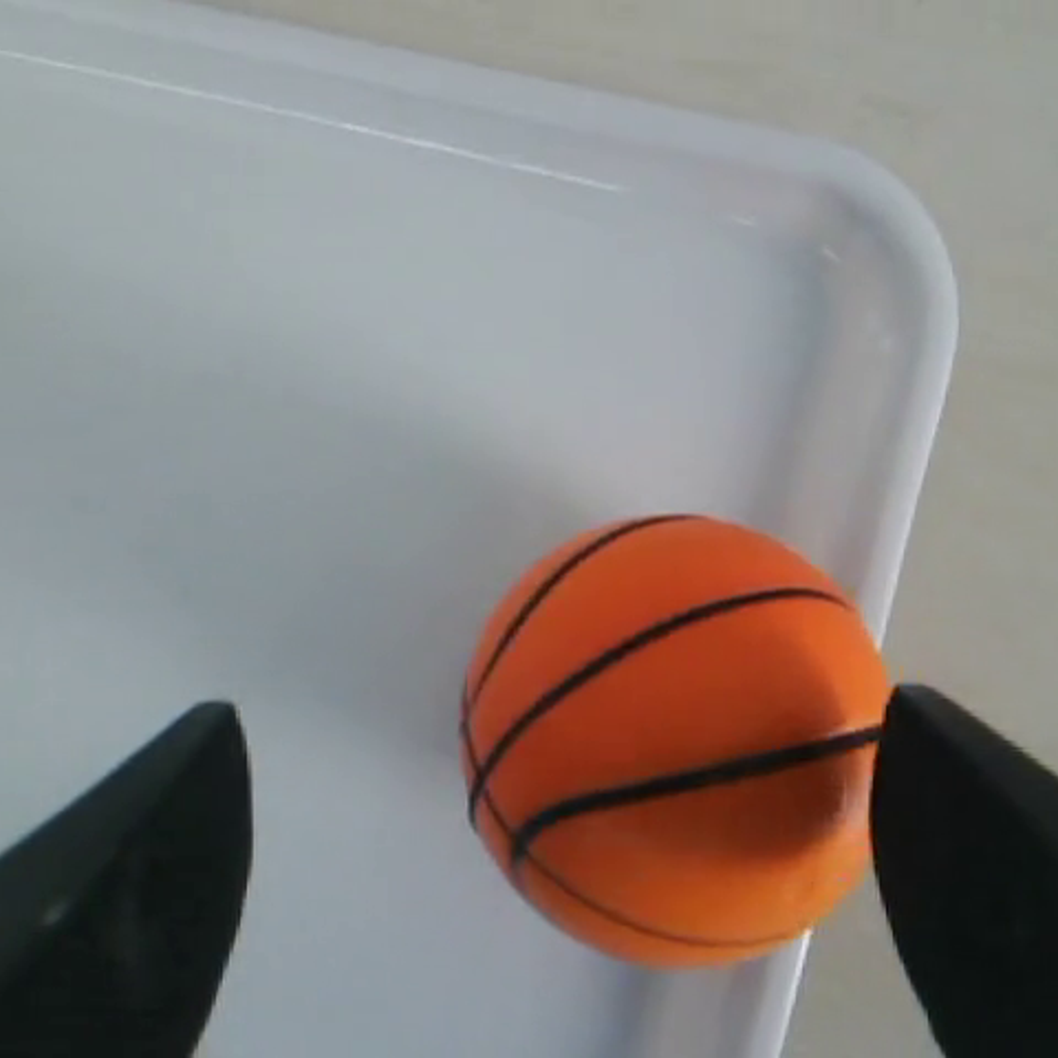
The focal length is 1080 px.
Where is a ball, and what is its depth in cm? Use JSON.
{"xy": [677, 739], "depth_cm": 12.4}
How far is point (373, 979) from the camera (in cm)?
18.1
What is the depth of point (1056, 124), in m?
0.185
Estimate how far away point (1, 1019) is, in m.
0.067
